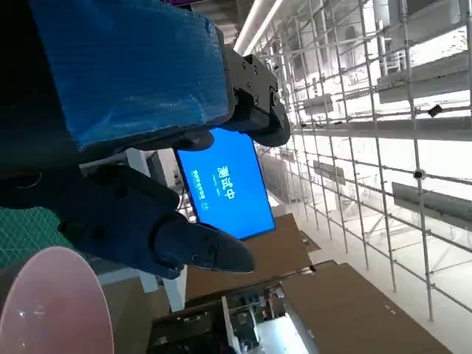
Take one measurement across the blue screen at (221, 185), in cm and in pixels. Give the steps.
True span: about 31.9 cm
Endpoints: (189, 196), (261, 173)
Span in pixels = sqrt((261 - 189)^2 + (196 - 173)^2) = 76 px
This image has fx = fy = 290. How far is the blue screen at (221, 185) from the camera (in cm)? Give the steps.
Distance = focal length * true span / span in pixels = 290 * 31.9 / 76 = 121.7 cm
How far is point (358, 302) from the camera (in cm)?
277.7
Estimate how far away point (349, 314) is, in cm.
265.9
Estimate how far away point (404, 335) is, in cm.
235.3
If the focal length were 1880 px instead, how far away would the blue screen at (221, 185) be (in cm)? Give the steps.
Distance = focal length * true span / span in pixels = 1880 * 31.9 / 76 = 789.1 cm
